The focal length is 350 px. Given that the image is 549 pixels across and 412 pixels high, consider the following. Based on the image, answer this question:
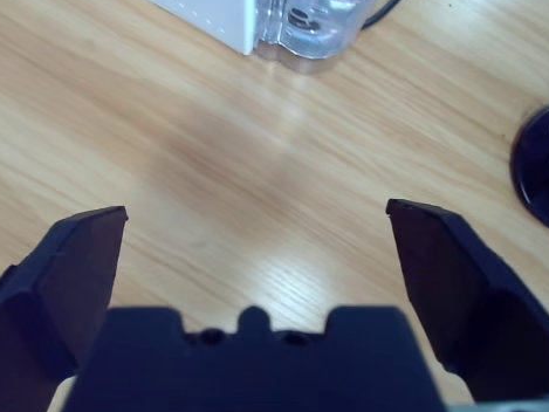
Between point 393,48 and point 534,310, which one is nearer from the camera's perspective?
point 534,310

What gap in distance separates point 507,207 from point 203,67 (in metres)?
0.278

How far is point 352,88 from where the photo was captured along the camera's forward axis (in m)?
0.298

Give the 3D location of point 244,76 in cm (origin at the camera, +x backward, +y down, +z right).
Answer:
(-29.1, -10.6, -2.5)

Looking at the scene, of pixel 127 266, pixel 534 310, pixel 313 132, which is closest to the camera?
pixel 534 310

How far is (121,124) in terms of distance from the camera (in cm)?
27.9

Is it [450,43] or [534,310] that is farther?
[450,43]

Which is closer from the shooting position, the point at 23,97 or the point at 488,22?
the point at 23,97

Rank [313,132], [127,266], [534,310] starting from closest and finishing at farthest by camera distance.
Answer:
[534,310]
[127,266]
[313,132]

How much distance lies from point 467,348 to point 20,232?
30.9cm

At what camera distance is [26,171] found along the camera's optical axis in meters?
0.270

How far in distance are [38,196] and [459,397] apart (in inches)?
14.66

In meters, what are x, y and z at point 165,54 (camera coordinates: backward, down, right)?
(-0.287, -0.124, -0.089)

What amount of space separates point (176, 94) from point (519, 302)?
0.273 meters

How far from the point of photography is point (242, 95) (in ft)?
0.950

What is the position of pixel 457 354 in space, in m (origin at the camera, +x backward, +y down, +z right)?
(-0.085, 0.036, 0.044)

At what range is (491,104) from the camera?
30.6 centimetres

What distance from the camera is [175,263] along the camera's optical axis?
0.899 ft

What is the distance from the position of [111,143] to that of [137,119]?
0.093 feet

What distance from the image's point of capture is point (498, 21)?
312 millimetres

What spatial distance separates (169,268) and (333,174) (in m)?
0.154

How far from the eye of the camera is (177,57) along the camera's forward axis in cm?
28.7

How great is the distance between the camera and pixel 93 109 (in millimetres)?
278
